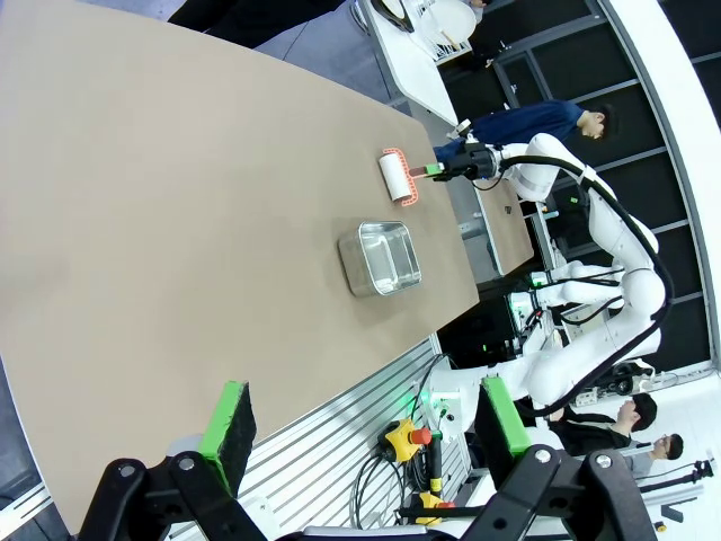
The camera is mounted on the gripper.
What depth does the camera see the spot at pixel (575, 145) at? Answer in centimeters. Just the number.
408.7

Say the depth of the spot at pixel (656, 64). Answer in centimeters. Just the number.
309.7

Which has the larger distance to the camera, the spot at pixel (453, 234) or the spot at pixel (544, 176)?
spot at pixel (453, 234)

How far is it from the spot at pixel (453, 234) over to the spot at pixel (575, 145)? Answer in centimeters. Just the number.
390.0

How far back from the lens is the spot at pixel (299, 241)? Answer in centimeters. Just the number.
61.1

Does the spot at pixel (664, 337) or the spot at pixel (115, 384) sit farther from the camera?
spot at pixel (664, 337)

